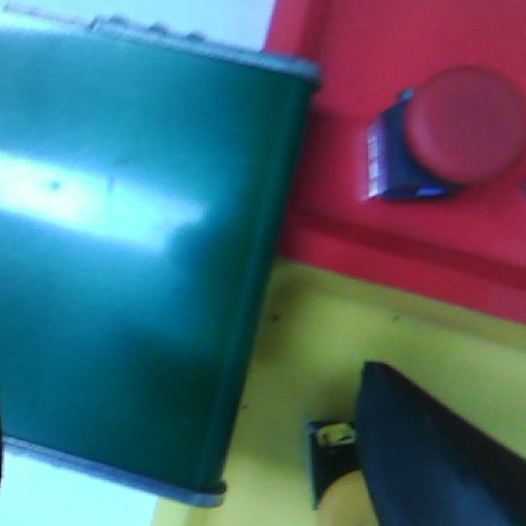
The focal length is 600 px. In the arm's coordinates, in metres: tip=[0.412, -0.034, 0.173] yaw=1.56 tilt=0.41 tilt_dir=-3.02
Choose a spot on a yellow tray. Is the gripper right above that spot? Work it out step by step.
Yellow tray: at (498, 370)
Where the gripper would land: (204, 355)
Gap right in the image ≈ 0.125 m
Gap up in the image ≈ -0.017 m
Image right, in the arm's axes = (cos(yaw), sin(yaw)) = (cos(1.56), sin(1.56)) = (0.011, 1.000)
Image up, in the arm's axes = (-sin(yaw), cos(yaw)) = (-1.000, 0.011)
Move = gap right × image right + gap up × image up = 0.125 × (0.011, 1.000) + (-0.017) × (-1.000, 0.011) = (0.018, 0.125) m
New position = tip + move = (0.412, -0.034) + (0.018, 0.125) = (0.430, 0.091) m
Length of the move = √(0.018² + 0.125²) = 0.126 m
Lined up (within 0.02 m)? 0.126 ≥ 0.02, so no
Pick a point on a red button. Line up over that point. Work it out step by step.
Red button: at (468, 117)
Where the gripper would land: (204, 355)
Gap right in the image ≈ 0.084 m
Gap up in the image ≈ 0.075 m
Image right, in the arm's axes = (cos(yaw), sin(yaw)) = (cos(1.56), sin(1.56)) = (0.011, 1.000)
Image up, in the arm's axes = (-sin(yaw), cos(yaw)) = (-1.000, 0.011)
Move = gap right × image right + gap up × image up = 0.084 × (0.011, 1.000) + 0.075 × (-1.000, 0.011) = (-0.074, 0.085) m
New position = tip + move = (0.412, -0.034) + (-0.074, 0.085) = (0.338, 0.051) m
Length of the move = √((-0.074)² + 0.085²) = 0.113 m
Lined up already (within 0.02 m)? 0.113 ≥ 0.02, so no
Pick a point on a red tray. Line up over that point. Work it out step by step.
Red tray: at (481, 251)
Where the gripper would land: (204, 355)
Gap right in the image ≈ 0.120 m
Gap up in the image ≈ 0.036 m
Image right, in the arm's axes = (cos(yaw), sin(yaw)) = (cos(1.56), sin(1.56)) = (0.011, 1.000)
Image up, in the arm's axes = (-sin(yaw), cos(yaw)) = (-1.000, 0.011)
Move = gap right × image right + gap up × image up = 0.120 × (0.011, 1.000) + 0.036 × (-1.000, 0.011) = (-0.035, 0.120) m
New position = tip + move = (0.412, -0.034) + (-0.035, 0.120) = (0.377, 0.086) m
Length of the move = √((-0.035)² + 0.120²) = 0.125 m
Lined up already (within 0.02 m)? 0.125 ≥ 0.02, so no
